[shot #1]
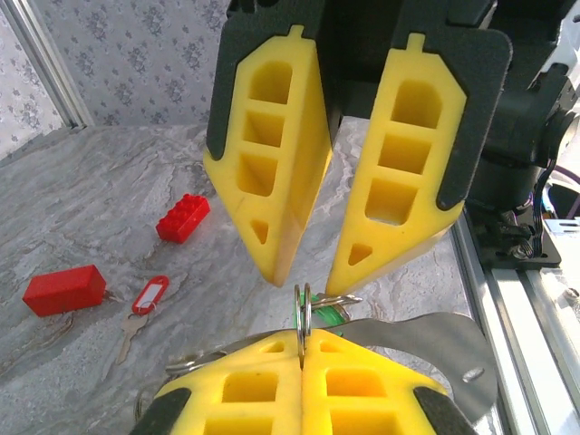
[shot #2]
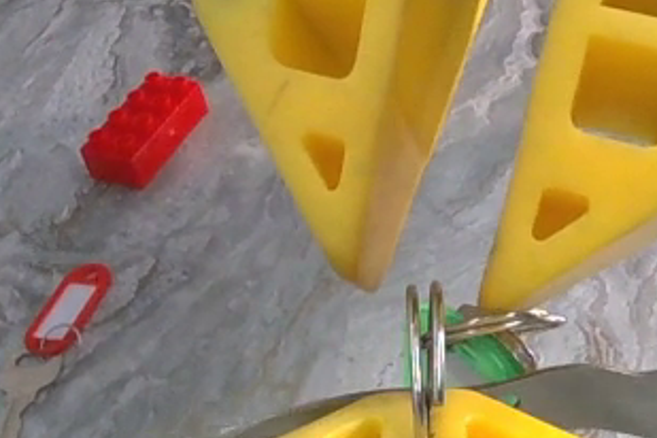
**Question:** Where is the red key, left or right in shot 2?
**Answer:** left

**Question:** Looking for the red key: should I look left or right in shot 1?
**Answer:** left

